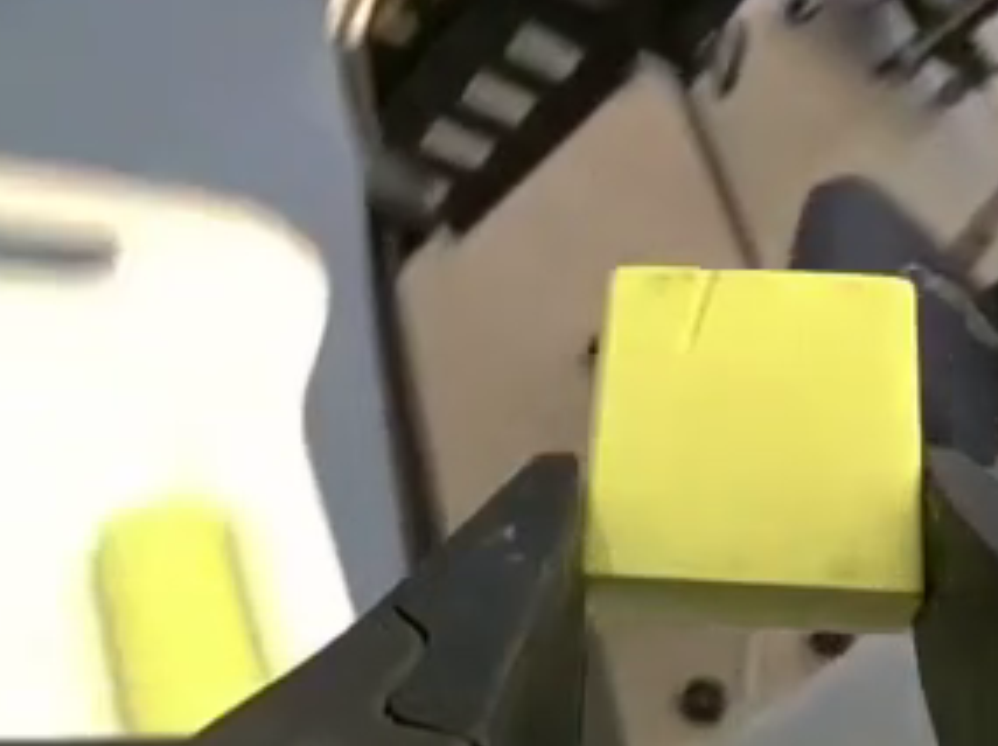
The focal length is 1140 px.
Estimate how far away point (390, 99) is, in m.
0.64
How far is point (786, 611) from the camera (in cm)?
9.7
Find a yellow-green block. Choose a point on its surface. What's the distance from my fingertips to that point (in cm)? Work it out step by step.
Where the fingertips would meet: pixel (731, 521), depth ≈ 11.0 cm
Yellow-green block: pixel (751, 481), depth ≈ 9.9 cm
Forward = object depth - fingertip depth = 9.9 - 11.0 = -1.1 cm
Right of the fingertips ≈ 0.1 cm
Down from the fingertips ≈ -0.5 cm
Total distance = sqrt(forward^2 + right^2 + down^2) = sqrt((-1.1)^2 + 0.1^2 + (-0.5)^2) = 1.2 cm
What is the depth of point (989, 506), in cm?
9.1
